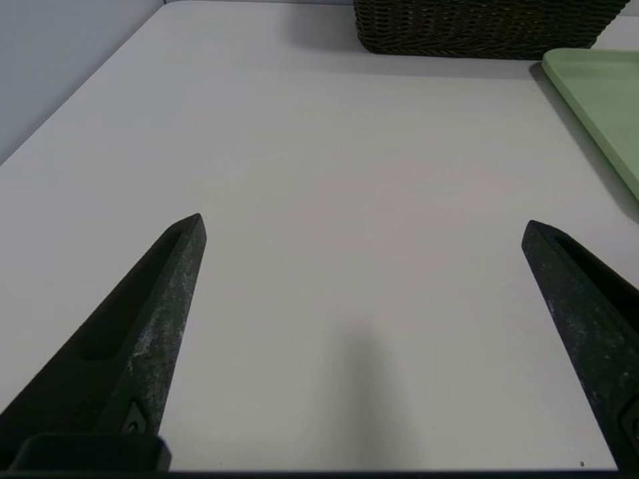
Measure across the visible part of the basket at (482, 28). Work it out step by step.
Actual span ≈ 23.5 cm
Edges: (357, 29), (603, 29)
Span in pixels = 603 − 357 = 246 px
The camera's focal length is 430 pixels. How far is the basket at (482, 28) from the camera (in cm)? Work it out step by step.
Distance = focal length × actual span ÷ span in pixels = 430 × 23.5 ÷ 246 = 41.1 cm
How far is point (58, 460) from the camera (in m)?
0.057
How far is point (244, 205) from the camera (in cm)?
26.4
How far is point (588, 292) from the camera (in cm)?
9.4
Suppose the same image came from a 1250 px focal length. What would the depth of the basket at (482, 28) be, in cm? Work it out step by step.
Distance = focal length × actual span ÷ span in pixels = 1250 × 23.5 ÷ 246 = 119.4 cm
